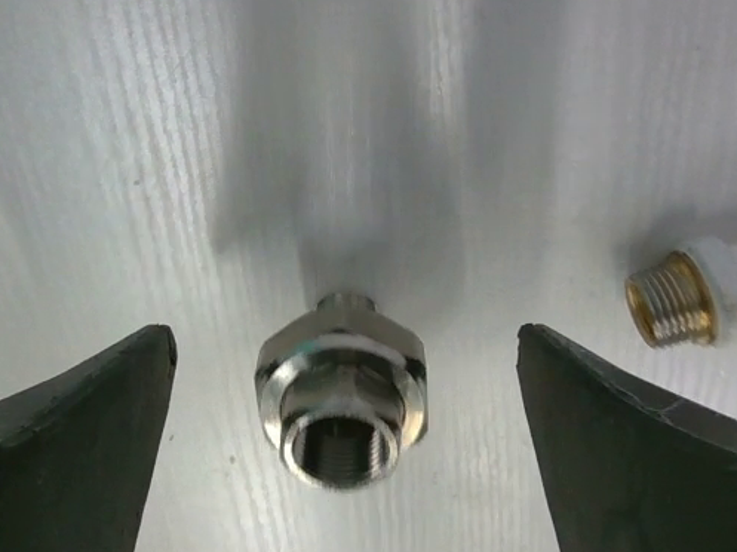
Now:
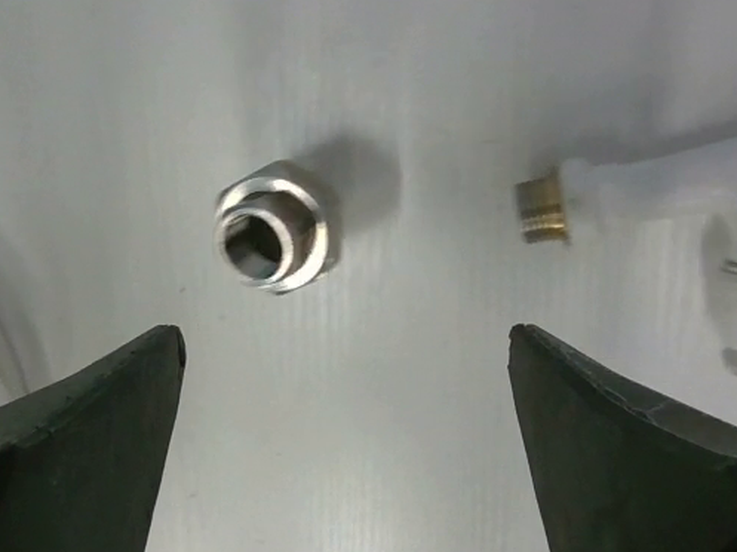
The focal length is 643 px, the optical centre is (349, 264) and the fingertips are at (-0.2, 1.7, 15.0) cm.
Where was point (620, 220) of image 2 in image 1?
out of view
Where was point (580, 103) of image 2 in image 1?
[698, 162]
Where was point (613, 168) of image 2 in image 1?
out of view
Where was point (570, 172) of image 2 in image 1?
[707, 258]
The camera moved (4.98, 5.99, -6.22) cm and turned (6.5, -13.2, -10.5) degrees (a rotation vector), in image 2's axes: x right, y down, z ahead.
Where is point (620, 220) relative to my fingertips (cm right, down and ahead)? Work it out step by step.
Same point in image 1: out of view, so can't triangulate
Estimated depth ~ 18.5 cm
Right of the camera = (x - centre x) * depth / focal length = (620 - 349) * 18.5 / 643 = 7.8 cm
Down from the camera = (y - centre y) * depth / focal length = (220 - 264) * 18.5 / 643 = -1.3 cm
From the fingertips = (right, down, depth) - fingertips = (7.8, -1.3, 18.5) - (-0.2, 1.7, 15.0) = (8.0, -3.0, 3.5) cm
Is that point where the fingertips would close? no
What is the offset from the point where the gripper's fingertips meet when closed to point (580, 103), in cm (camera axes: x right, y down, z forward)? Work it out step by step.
Same point in image 1: (698, 162)
Lens distortion: small
Without the rotation = (698, 162) rotated by (-6.5, 13.2, 10.5) degrees = (927, 315)
Shift in x = 927 - 580 = 347 px
Pixels from centre = 927 - 349 = 578 px
Depth = (focal length * move right - pixels from centre * move ahead) / shift = (643 * 4.98 - 578 * (-6.22)) / 347 = (3202.14 - (-3595.16)) / 347 = 6797.3 / 347 = 19.6 cm
Right of the camera = (x - centre x) * depth / focal length = (580 - 349) * 19.6 / 643 = 7.0 cm
Down from the camera = (y - centre y) * depth / focal length = (103 - 264) * 19.6 / 643 = -4.9 cm
From the fingertips = (right, down, depth) - fingertips = (7.0, -4.9, 19.6) - (-0.2, 1.7, 15.0) = (7.2, -6.6, 4.6) cm
Is that point where the fingertips would close? no
